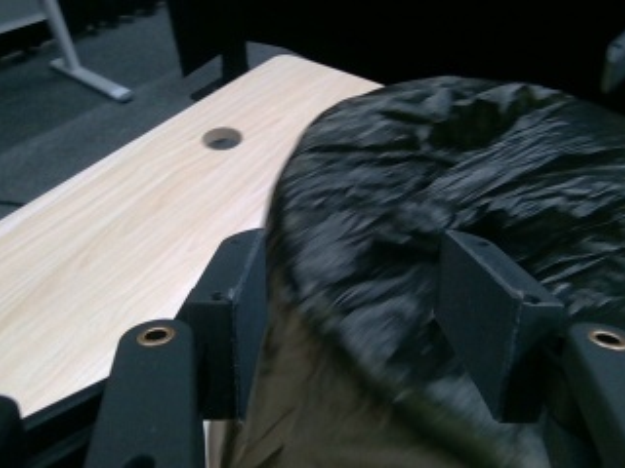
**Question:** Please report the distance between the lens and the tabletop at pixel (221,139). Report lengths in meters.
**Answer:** 0.54

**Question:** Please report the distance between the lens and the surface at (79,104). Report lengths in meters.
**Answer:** 1.81

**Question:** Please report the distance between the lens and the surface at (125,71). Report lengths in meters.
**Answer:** 2.01

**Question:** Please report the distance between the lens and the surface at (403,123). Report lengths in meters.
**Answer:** 0.22

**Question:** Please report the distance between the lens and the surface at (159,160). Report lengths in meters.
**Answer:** 0.50

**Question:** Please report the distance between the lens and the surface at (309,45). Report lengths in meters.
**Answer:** 1.69

